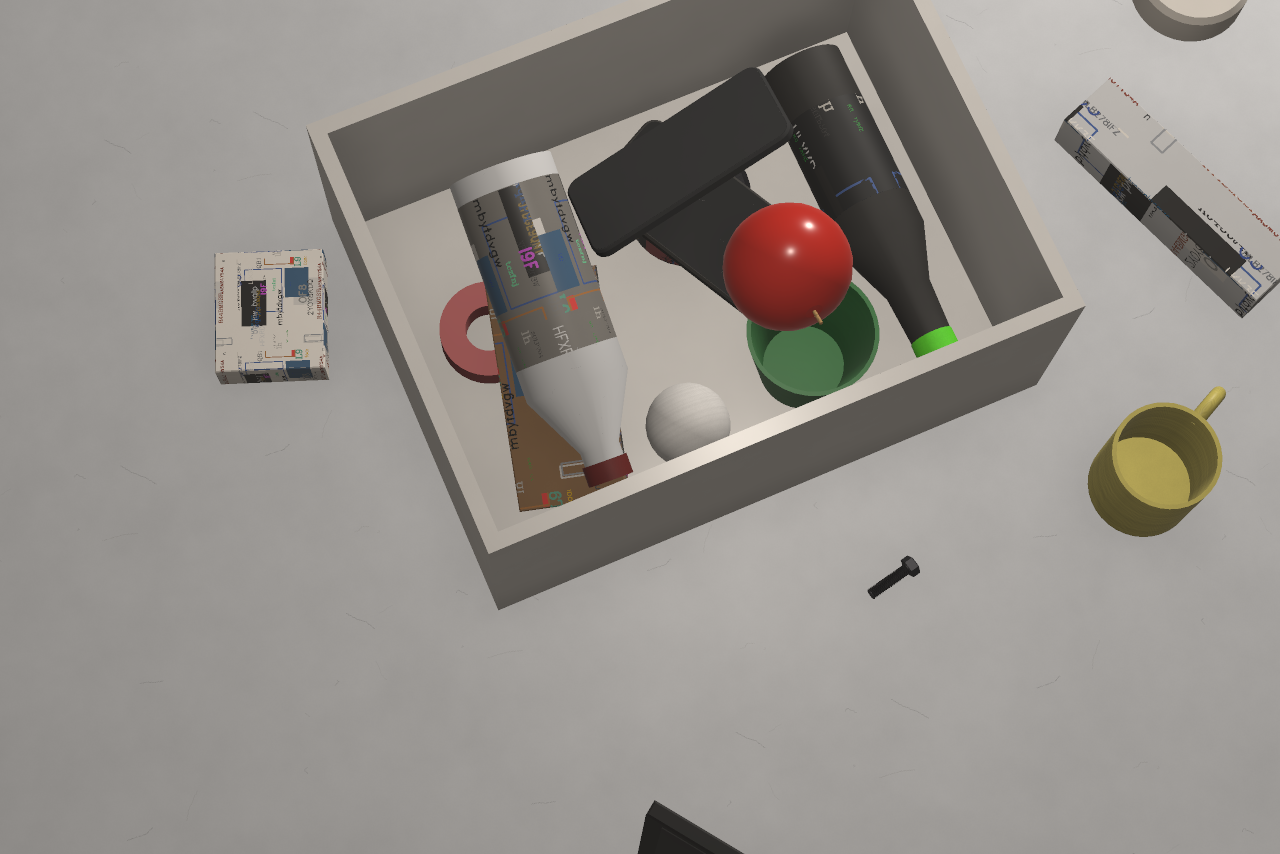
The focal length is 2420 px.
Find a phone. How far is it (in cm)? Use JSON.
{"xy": [679, 161], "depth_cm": 155.8}
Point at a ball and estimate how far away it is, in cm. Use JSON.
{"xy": [686, 420], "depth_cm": 158.7}
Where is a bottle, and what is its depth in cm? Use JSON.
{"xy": [548, 305], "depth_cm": 150.1}
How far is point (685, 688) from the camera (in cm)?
159.9
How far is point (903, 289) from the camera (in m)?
1.628
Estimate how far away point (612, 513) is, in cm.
148.4
